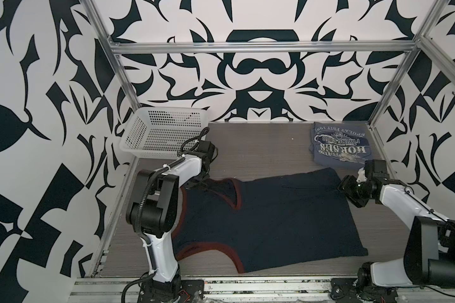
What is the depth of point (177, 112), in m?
1.152
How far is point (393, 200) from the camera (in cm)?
60.0
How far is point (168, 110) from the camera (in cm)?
116.5
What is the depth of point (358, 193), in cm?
78.9
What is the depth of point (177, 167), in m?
0.616
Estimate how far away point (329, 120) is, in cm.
128.3
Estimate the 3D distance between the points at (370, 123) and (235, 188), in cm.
81.0
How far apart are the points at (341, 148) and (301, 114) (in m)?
0.276
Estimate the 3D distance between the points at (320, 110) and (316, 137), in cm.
19.7
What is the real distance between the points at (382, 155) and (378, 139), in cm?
11.2
